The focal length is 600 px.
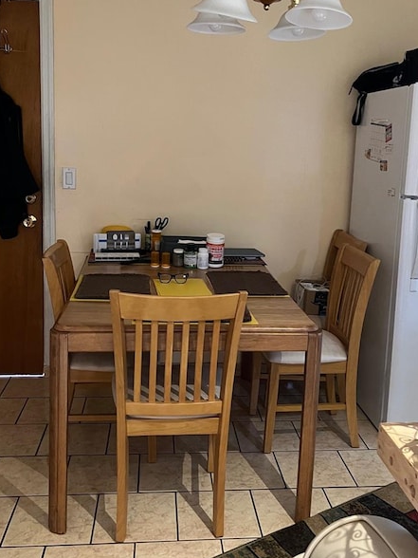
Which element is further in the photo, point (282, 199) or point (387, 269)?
point (282, 199)

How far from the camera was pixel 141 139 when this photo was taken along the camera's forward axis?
3.28m

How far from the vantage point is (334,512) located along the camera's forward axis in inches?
93.3

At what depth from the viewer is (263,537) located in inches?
87.3

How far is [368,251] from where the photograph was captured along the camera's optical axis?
313 cm

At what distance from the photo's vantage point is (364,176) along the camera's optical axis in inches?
126

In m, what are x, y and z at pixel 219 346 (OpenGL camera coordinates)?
(0.04, -0.24, -2.10)

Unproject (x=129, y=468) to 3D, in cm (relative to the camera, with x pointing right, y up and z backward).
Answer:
(-35, -82, -266)

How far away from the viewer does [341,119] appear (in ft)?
11.0

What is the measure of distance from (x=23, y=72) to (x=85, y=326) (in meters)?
1.77

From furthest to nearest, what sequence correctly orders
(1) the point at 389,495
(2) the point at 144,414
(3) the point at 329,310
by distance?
(3) the point at 329,310 → (1) the point at 389,495 → (2) the point at 144,414

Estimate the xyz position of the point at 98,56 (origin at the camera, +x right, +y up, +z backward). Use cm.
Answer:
(-60, 120, -317)

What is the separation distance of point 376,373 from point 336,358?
0.37 m

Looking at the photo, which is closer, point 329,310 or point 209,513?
point 209,513

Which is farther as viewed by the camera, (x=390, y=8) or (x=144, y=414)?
(x=390, y=8)

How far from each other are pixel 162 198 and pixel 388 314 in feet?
4.53

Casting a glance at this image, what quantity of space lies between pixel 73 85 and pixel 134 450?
191cm

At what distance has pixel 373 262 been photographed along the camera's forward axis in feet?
8.62

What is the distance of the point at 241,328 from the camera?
2077 millimetres

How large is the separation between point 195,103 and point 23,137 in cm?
96

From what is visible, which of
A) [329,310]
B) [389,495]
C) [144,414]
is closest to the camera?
[144,414]

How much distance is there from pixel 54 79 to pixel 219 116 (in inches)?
35.9

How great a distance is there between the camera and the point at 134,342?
6.88ft
